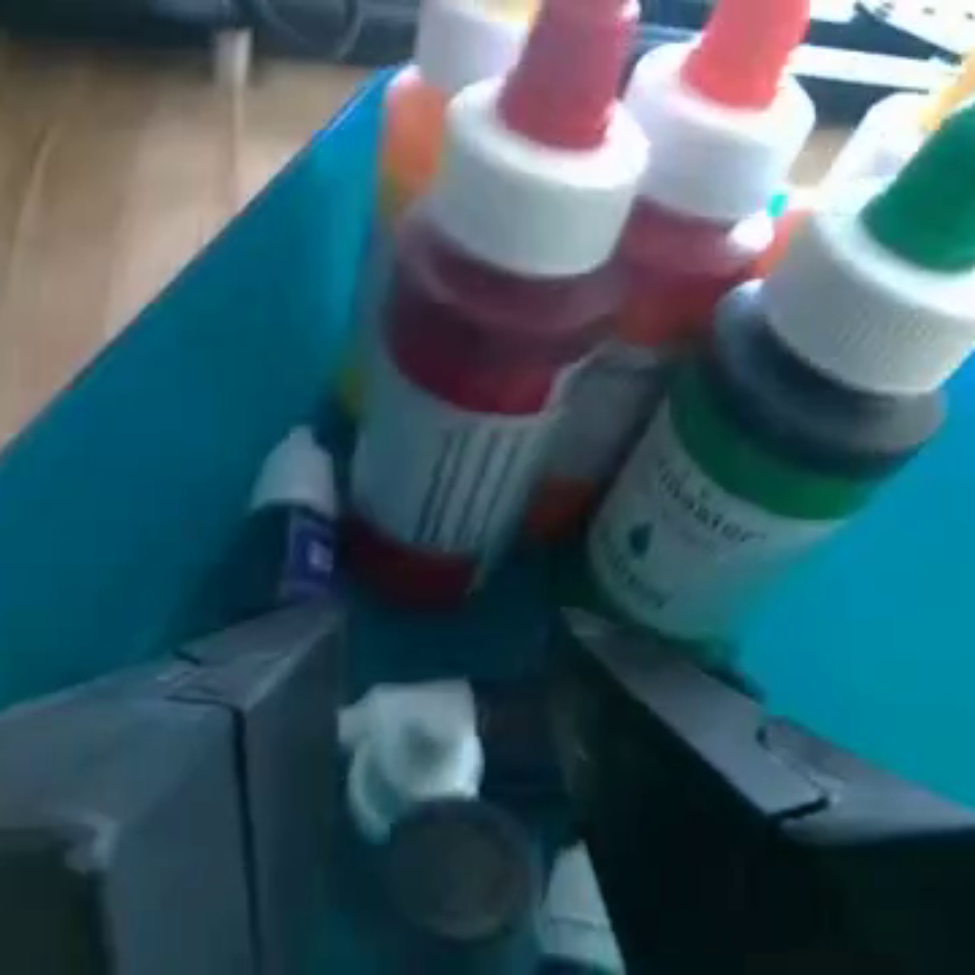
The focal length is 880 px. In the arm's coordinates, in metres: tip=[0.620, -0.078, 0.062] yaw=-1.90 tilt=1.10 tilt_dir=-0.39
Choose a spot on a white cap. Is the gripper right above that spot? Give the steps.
White cap: pixel (526, 204)
Going straight down, the gripper lands at: (430, 709)
Error right in the image ≈ 0.005 m
Error up in the image ≈ 0.045 m
Image right, in the arm's axes = (cos(yaw), sin(yaw)) = (cos(-1.90), sin(-1.90)) = (-0.323, -0.946)
Image up, in the arm's axes = (-sin(yaw), cos(yaw)) = (0.946, -0.323)
Move = error right × image right + error up × image up = 0.005 × (-0.323, -0.946) + 0.045 × (0.946, -0.323) = (0.041, -0.019) m
Target = tip + move = (0.620, -0.078) + (0.041, -0.019) = (0.661, -0.097) m
Length of the move = √(0.041² + (-0.019)²) = 0.045 m
Lined up (within 0.02 m)? 0.045 ≥ 0.02, so no
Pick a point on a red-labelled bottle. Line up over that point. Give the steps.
Red-labelled bottle: pixel (502, 299)
Going straight down, the gripper lands at: (430, 709)
Error right in the image ≈ 0.005 m
Error up in the image ≈ 0.043 m
Image right, in the arm's axes = (cos(yaw), sin(yaw)) = (cos(-1.90), sin(-1.90)) = (-0.323, -0.946)
Image up, in the arm's axes = (-sin(yaw), cos(yaw)) = (0.946, -0.323)
Move = error right × image right + error up × image up = 0.005 × (-0.323, -0.946) + 0.043 × (0.946, -0.323) = (0.039, -0.019) m
Target = tip + move = (0.620, -0.078) + (0.039, -0.019) = (0.659, -0.097) m
Length of the move = √(0.039² + (-0.019)²) = 0.043 m
Lined up before the move (within 0.02 m)? 0.043 ≥ 0.02, so no
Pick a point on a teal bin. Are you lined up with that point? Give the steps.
Teal bin: pixel (33, 594)
Going straight down, the gripper lands at: (430, 709)
Error right in the image ≈ -0.055 m
Error up in the image ≈ 0.009 m
Image right, in the arm's axes = (cos(yaw), sin(yaw)) = (cos(-1.90), sin(-1.90)) = (-0.323, -0.946)
Image up, in the arm's axes = (-sin(yaw), cos(yaw)) = (0.946, -0.323)
Move = error right × image right + error up × image up = -0.055 × (-0.323, -0.946) + 0.009 × (0.946, -0.323) = (0.026, 0.049) m
Target = tip + move = (0.620, -0.078) + (0.026, 0.049) = (0.646, -0.029) m
Length of the move = √(0.026² + 0.049²) = 0.055 m
Lined up (within 0.02 m)? 0.055 ≥ 0.02, so no
